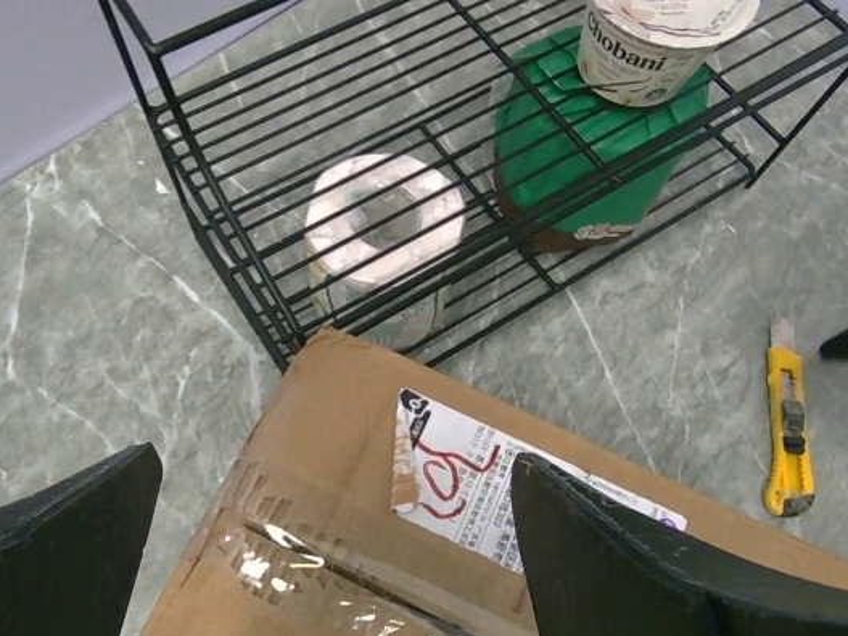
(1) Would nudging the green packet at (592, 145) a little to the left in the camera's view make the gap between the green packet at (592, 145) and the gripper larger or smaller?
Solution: smaller
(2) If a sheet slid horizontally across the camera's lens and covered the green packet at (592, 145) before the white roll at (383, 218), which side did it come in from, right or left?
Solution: right
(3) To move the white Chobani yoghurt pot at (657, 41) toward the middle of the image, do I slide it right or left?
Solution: left
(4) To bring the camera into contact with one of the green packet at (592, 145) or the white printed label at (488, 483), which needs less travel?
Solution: the white printed label
